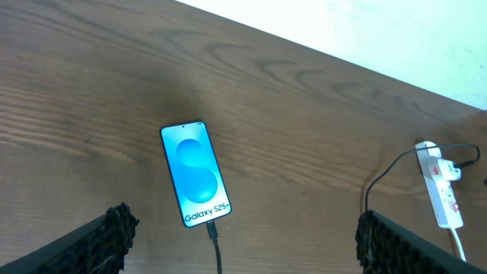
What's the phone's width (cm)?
7.2

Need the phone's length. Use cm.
15.4

